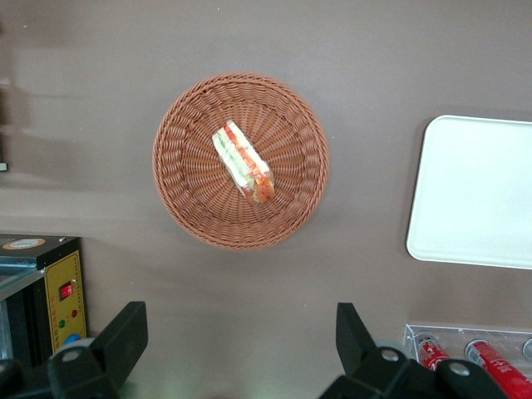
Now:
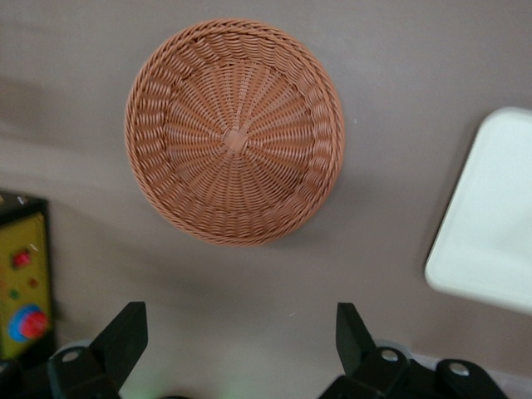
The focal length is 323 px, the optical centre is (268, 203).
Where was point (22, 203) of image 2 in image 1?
[61, 241]
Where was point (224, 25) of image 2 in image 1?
[226, 78]
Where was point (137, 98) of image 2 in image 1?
[162, 140]
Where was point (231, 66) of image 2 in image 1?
[232, 107]
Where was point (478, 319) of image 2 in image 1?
[455, 282]
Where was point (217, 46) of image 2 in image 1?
[220, 94]
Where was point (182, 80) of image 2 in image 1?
[193, 122]
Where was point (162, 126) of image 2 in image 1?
[180, 161]
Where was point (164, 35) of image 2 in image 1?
[174, 90]
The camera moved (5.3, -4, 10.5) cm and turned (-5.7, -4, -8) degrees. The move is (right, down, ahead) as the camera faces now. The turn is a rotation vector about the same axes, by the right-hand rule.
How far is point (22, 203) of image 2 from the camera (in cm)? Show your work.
In image 1: (61, 241)
Lens distortion: small
Corrected for the turn = (61, 241) rotated by (5.7, 4, 8) degrees = (91, 182)
Shift in x = 91 - 22 = 69 px
Pixels from centre = 91 - 268 = -177 px
Depth = (focal length * move right - pixels from centre * move ahead) / shift = (323 * 5.3 - (-177) * 10.5) / 69 = (1711.9 - (-1858.5)) / 69 = 3570.4 / 69 = 51.7 cm
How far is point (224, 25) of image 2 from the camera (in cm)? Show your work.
In image 1: (226, 78)
Lens distortion: small
Corrected for the turn = (226, 78) rotated by (5.7, 4, 8) degrees = (268, 37)
Shift in x = 268 - 224 = 44 px
Pixels from centre = 268 - 268 = 0 px
Depth = (focal length * move right - pixels from centre * move ahead) / shift = (323 * 5.3 - 0 * 10.5) / 44 = (1711.9 - 0) / 44 = 1711.9 / 44 = 38.9 cm
